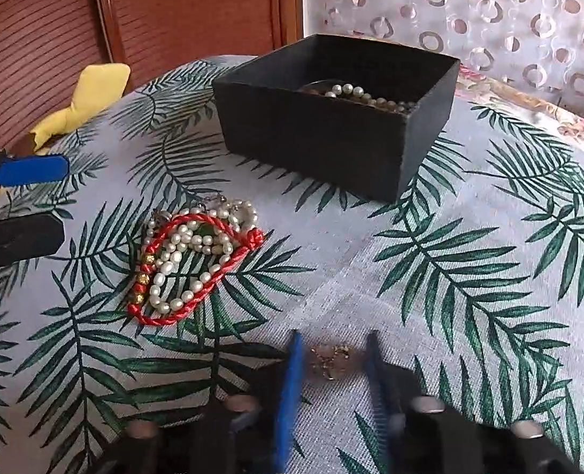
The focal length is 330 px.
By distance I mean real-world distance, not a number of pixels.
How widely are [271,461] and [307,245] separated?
0.373 ft

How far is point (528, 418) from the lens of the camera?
0.300 ft

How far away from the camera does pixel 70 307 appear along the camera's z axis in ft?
0.514

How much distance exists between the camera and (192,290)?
0.498 ft

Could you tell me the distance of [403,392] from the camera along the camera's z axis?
7.9 cm

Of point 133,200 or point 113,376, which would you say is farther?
point 133,200

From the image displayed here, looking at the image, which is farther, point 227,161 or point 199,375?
point 227,161

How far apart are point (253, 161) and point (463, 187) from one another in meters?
0.140

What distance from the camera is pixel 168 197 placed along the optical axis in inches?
8.14

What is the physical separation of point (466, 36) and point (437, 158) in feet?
6.324

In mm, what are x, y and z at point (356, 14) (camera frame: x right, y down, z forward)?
(368, -1485, 1783)

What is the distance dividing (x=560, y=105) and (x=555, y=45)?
0.381 metres

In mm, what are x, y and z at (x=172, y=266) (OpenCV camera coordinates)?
(-63, 15, 164)

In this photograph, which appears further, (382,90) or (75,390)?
(382,90)

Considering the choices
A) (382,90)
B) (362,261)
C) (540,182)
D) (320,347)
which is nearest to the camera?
(320,347)

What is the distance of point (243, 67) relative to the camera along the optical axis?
8.10 inches

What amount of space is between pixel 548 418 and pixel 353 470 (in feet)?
0.278

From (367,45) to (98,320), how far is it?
27.3 centimetres

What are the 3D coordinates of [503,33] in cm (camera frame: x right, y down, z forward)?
(113.9, -120.1, 131.7)

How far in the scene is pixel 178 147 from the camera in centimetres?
25.0

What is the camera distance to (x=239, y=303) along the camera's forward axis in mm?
148

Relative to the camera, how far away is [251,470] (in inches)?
2.40

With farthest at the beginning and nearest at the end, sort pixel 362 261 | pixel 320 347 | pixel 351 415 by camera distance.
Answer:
pixel 362 261, pixel 320 347, pixel 351 415
